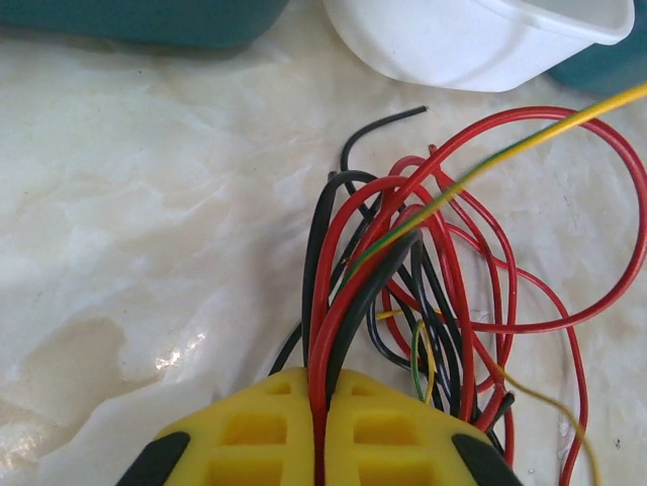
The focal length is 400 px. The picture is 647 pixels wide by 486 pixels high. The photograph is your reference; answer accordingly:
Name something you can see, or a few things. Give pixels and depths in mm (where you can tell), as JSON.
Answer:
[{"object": "white tray", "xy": [475, 41], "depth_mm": 162}, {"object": "cables", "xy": [392, 262]}, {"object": "yellow wire", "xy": [505, 152]}]

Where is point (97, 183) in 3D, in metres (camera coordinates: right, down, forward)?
(-0.068, -0.020, 0.123)

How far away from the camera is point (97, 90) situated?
13.1 centimetres

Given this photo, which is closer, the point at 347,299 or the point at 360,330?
the point at 347,299

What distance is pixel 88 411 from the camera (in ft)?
0.350

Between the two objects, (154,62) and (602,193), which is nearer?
(154,62)

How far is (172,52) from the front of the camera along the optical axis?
0.147 meters

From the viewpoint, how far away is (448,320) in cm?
13.5

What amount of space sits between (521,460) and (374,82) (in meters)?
0.184

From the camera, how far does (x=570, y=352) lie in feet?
0.678

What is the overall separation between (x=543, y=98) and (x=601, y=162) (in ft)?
0.212

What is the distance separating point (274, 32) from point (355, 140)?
58mm

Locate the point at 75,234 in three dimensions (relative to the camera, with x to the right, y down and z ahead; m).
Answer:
(-0.071, -0.004, 0.117)

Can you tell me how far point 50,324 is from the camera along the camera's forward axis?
0.354 feet

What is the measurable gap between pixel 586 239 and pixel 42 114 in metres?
0.282

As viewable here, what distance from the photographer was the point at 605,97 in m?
0.307

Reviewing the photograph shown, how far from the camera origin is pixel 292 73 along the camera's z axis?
0.171 metres

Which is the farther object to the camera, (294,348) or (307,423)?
(294,348)
